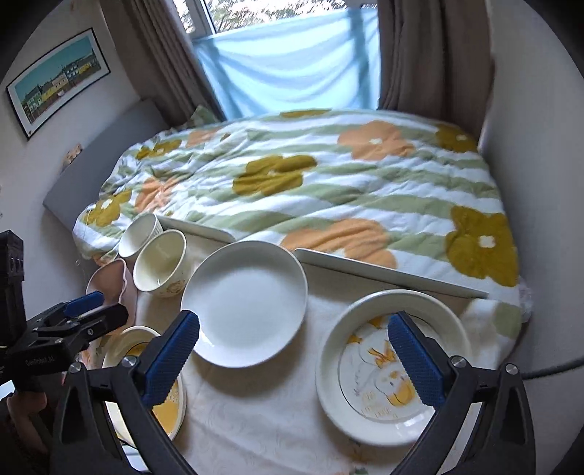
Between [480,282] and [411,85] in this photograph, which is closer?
[480,282]

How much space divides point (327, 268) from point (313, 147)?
2.158 ft

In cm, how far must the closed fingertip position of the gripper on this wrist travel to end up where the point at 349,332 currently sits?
14.0

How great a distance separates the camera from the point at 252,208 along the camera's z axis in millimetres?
656

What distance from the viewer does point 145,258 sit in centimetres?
32.8

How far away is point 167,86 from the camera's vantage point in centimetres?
113.7

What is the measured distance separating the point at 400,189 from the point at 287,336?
1.833ft

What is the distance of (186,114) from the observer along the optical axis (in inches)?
53.36

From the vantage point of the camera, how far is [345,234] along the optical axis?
548 millimetres

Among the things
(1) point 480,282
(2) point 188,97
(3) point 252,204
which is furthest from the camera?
(2) point 188,97

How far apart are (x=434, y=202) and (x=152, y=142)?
1596mm

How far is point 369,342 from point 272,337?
11.9cm

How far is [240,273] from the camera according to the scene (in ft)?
1.072

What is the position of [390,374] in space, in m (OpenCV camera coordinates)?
(0.109, 0.142, 0.205)

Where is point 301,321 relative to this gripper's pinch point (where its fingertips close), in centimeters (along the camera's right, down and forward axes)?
(0.9, 4.9, 12.1)

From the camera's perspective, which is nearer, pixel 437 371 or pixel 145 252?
pixel 437 371

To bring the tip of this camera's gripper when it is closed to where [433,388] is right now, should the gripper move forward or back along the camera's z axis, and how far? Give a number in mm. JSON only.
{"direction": "back", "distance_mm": 69}

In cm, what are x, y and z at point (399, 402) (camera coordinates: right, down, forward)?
(11.7, 17.1, 18.2)

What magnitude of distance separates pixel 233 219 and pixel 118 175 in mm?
933

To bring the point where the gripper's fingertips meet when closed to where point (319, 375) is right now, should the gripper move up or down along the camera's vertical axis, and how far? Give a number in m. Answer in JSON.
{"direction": "down", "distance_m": 0.096}

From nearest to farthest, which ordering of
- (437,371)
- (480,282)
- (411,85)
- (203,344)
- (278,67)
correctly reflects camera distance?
(437,371) → (203,344) → (480,282) → (411,85) → (278,67)

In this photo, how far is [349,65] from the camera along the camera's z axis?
0.960 metres

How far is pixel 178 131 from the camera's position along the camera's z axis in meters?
1.318

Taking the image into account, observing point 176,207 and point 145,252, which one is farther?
point 176,207

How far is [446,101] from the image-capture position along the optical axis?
793 mm

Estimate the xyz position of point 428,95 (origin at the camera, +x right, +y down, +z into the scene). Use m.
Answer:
(0.717, -0.804, 0.809)

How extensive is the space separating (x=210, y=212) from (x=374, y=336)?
2.123ft
